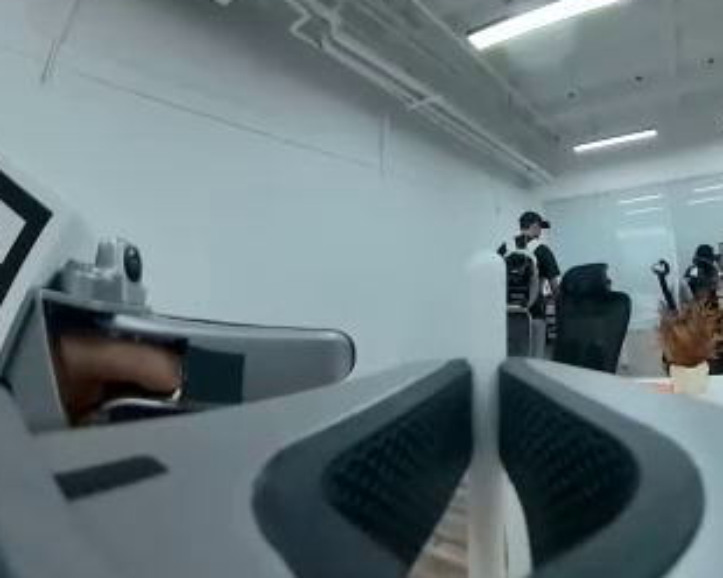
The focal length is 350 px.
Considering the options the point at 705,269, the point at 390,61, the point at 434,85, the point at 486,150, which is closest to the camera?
the point at 705,269

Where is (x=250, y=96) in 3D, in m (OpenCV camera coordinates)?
(-0.878, -1.319, 2.379)

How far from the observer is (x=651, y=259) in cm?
412.5

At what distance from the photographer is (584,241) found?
4.916 metres

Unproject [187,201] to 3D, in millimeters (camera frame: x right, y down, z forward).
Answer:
(-1115, -492, 2228)

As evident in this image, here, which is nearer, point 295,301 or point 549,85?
point 295,301

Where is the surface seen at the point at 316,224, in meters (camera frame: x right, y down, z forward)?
(-0.364, -0.487, 2.824)

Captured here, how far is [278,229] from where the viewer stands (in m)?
2.632

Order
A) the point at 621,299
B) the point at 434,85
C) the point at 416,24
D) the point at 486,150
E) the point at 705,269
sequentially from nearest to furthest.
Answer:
the point at 621,299 → the point at 705,269 → the point at 416,24 → the point at 434,85 → the point at 486,150

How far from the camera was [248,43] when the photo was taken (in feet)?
7.525

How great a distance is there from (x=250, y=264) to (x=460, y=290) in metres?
2.396

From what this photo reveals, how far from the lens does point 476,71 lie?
3.441 m

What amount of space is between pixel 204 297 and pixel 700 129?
21.313 ft

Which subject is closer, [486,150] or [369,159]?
[369,159]

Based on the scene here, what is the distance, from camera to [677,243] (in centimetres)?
382.4

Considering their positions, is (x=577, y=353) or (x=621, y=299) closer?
(x=621, y=299)

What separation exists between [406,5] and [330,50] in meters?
1.042

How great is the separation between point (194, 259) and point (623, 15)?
4.358 m

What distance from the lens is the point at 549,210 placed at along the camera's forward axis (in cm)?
533.4

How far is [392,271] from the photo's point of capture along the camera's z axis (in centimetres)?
335.6

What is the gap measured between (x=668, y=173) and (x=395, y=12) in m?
4.688

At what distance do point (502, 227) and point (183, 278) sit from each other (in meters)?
3.935

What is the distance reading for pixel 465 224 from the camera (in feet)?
13.314
